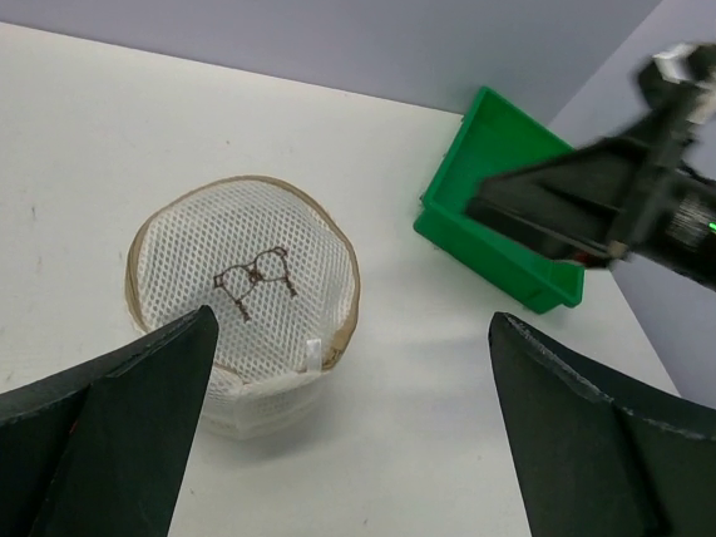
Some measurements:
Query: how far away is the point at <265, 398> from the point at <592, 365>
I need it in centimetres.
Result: 27.8
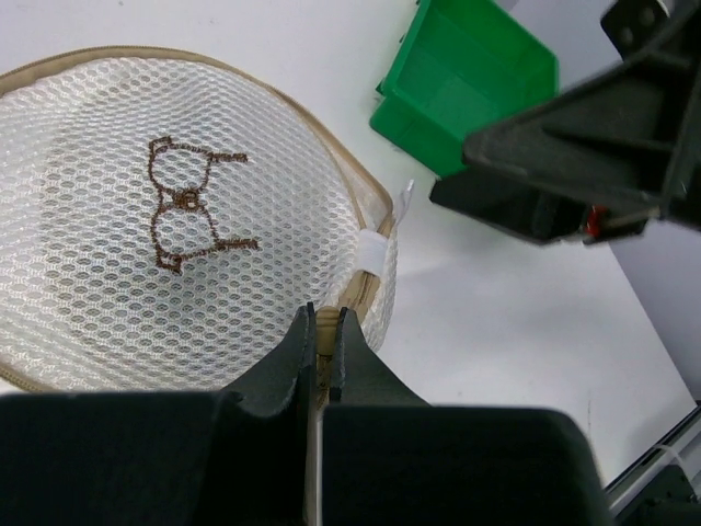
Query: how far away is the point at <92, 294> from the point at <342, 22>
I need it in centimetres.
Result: 50.9
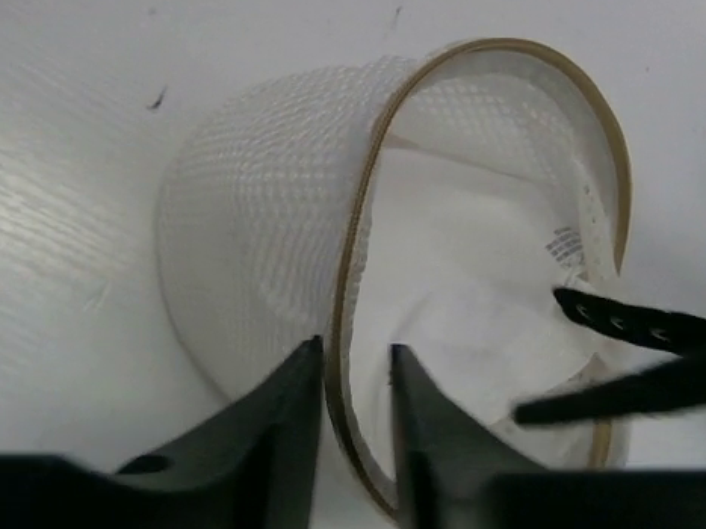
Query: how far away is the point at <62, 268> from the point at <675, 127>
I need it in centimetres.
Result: 43.7
